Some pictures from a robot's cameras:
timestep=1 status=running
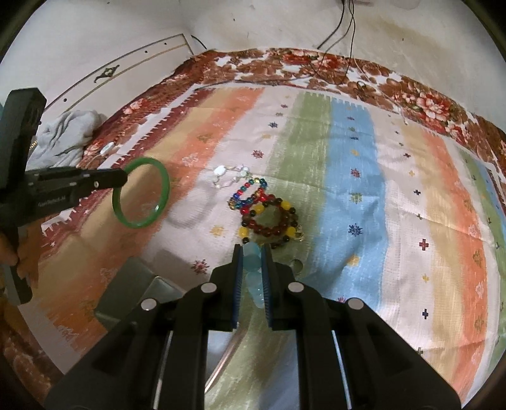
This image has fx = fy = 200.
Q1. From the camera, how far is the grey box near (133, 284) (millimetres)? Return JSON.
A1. {"value_mm": 185}

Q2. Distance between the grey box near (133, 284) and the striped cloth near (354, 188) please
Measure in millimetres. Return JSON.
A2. {"value_mm": 357}

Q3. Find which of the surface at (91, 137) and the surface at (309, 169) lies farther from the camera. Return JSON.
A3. {"value": "surface at (91, 137)"}

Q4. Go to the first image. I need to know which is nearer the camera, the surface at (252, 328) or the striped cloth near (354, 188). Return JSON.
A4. {"value": "surface at (252, 328)"}

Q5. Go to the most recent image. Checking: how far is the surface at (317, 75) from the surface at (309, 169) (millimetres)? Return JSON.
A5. {"value_mm": 564}

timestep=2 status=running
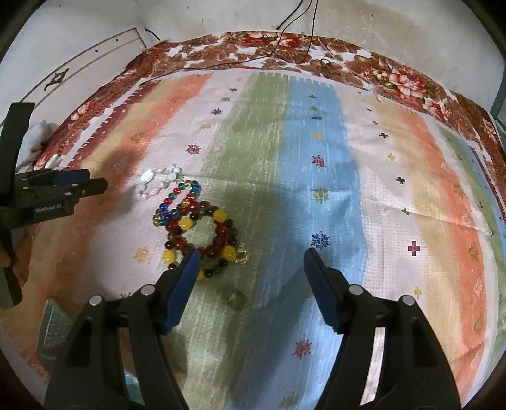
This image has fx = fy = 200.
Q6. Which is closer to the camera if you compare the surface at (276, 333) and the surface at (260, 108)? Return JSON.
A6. {"value": "surface at (276, 333)"}

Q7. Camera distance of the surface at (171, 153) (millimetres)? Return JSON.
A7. {"value_mm": 285}

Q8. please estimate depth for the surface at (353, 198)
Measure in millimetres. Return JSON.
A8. {"value_mm": 221}

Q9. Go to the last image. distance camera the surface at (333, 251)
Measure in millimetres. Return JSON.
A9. {"value_mm": 191}

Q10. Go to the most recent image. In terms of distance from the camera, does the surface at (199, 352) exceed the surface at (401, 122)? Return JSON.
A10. {"value": false}

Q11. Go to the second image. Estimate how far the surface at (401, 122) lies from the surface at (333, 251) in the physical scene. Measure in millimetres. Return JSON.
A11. {"value_mm": 419}

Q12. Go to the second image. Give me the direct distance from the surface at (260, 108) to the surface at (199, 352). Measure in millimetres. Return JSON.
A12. {"value_mm": 400}

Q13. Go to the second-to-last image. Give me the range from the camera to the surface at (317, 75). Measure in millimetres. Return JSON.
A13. {"value_mm": 629}

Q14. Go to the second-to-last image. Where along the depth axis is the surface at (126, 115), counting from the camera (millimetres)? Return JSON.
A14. {"value_mm": 568}

